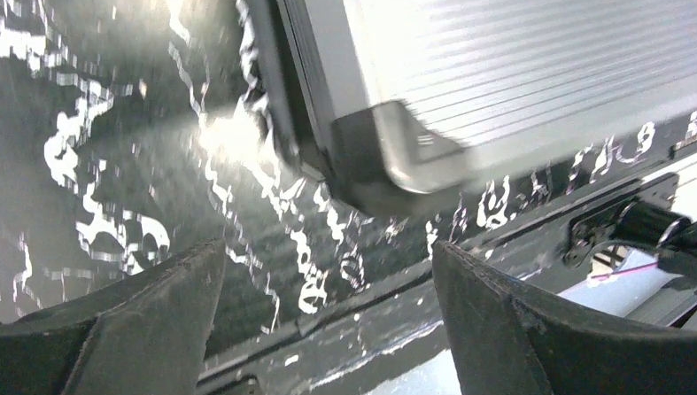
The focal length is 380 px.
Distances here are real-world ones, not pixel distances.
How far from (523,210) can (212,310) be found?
392 mm

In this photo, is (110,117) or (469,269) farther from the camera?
(110,117)

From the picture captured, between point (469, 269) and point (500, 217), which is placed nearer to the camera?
point (469, 269)

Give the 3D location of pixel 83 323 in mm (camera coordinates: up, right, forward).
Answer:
(-22, -47, 65)

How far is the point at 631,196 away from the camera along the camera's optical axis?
51.0 cm

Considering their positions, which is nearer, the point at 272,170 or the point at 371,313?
the point at 272,170

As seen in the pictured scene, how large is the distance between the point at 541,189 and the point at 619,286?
296mm

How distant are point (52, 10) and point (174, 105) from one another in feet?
0.259

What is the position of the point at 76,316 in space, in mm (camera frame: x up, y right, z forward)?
(-23, -51, 69)

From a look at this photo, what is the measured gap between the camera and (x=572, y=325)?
67mm

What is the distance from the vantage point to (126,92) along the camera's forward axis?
23.2 cm

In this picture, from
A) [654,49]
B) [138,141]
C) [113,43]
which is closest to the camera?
[113,43]

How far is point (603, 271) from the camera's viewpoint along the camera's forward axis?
1.846ft

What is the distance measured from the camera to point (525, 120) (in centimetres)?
23.6

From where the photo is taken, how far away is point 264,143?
0.928 feet

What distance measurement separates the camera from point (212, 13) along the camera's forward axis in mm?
237

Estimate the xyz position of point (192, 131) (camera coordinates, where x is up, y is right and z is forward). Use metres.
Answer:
(0.045, -0.107, 0.258)

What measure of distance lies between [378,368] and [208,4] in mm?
393

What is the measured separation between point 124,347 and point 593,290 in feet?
2.139

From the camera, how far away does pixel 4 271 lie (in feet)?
0.787

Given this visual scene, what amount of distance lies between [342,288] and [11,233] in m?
0.258

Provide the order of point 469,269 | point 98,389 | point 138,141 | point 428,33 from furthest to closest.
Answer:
1. point 138,141
2. point 428,33
3. point 469,269
4. point 98,389

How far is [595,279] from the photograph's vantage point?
56.2cm
